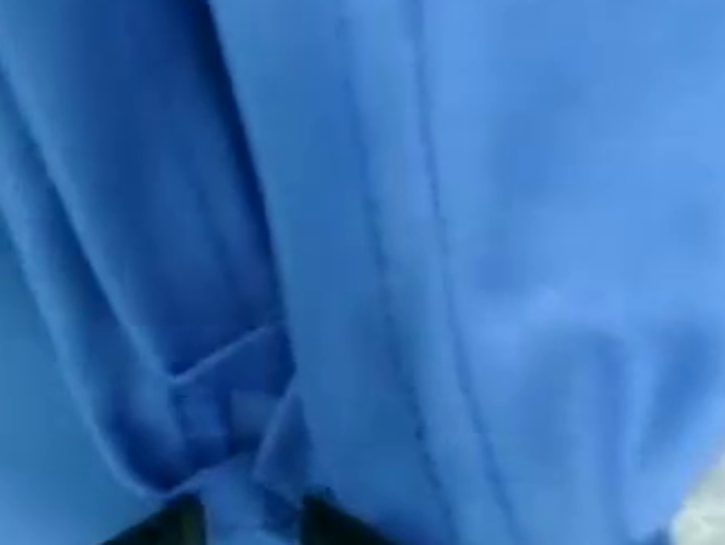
Q: how far away is the surface at (616, 215) from the camera in this shot
Answer in m. Answer in a sentence.
A: The range from the camera to the surface at (616, 215) is 0.111 m.
Q: what depth is the surface at (674, 521) at
Answer in m. Answer in a sentence.
A: The surface at (674, 521) sits 0.133 m from the camera.
Q: Estimate how far from the lens the surface at (482, 287) is. Answer in m. Answer in a sentence.
A: From the look of it, the surface at (482, 287) is 0.111 m from the camera.
Q: Range to the surface at (592, 186) (m)? Answer in a sentence.
A: The z-distance from the camera to the surface at (592, 186) is 0.110 m.
Q: What's the range from the camera to the surface at (549, 425) (m)? Answer in a sentence.
A: Measured from the camera, the surface at (549, 425) is 0.117 m away.
